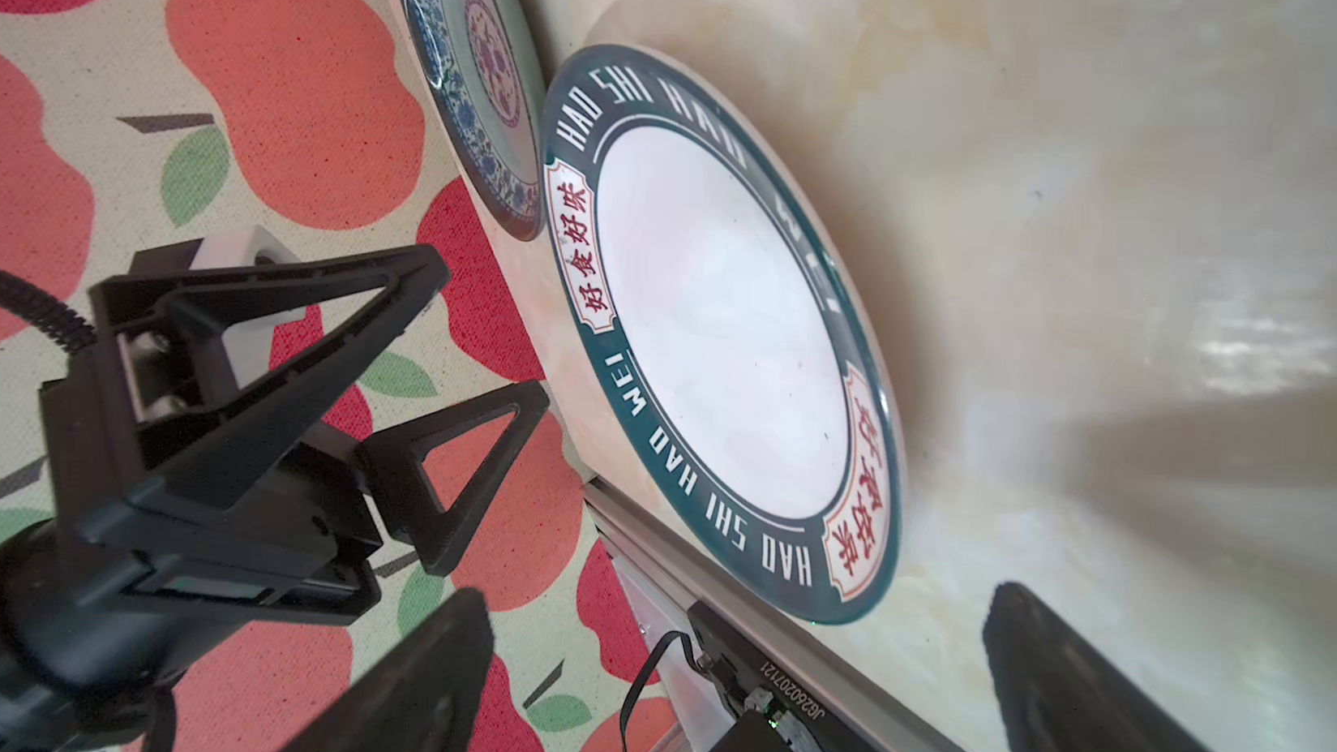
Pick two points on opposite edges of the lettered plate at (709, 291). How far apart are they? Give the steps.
Physical size: about 16.2 cm
Edge pixels: (583, 49), (864, 611)
Size in pixels = sqrt((864 - 583)^2 + (611 - 49)^2) = 628 px
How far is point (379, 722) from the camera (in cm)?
6.6
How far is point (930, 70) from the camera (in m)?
0.095
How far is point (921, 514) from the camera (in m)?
0.143
